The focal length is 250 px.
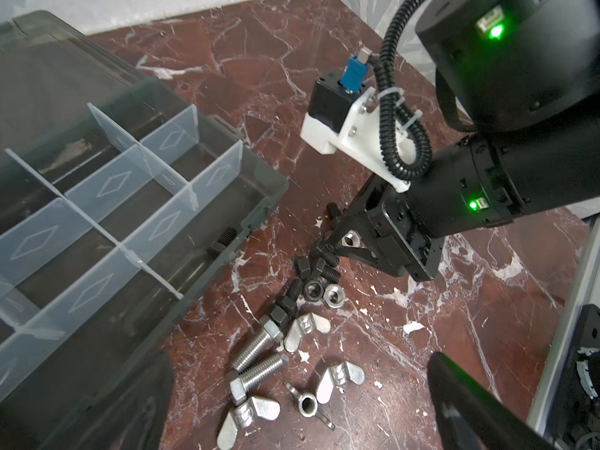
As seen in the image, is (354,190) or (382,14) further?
(382,14)

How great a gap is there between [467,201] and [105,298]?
0.961 feet

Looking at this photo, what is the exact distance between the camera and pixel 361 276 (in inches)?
11.92

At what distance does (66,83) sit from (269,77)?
0.260 metres

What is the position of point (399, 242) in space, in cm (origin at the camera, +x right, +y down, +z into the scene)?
(6.7, 1.1, 16.9)

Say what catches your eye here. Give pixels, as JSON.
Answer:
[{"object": "lone black bolt", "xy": [222, 241]}]

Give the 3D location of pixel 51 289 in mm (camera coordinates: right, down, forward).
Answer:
(-219, 53, 226)

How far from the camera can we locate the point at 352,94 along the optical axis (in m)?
0.167

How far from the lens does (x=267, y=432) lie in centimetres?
22.3

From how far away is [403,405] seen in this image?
0.256m

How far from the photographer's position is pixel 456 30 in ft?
0.315

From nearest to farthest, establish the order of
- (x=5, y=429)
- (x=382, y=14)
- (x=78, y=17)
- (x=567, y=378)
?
(x=5, y=429)
(x=567, y=378)
(x=78, y=17)
(x=382, y=14)

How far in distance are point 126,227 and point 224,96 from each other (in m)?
0.215

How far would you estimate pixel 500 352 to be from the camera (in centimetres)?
30.5

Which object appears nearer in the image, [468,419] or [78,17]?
[468,419]

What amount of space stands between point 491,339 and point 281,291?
0.877 ft

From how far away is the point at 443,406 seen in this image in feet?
0.275

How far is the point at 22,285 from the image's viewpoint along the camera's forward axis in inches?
8.71
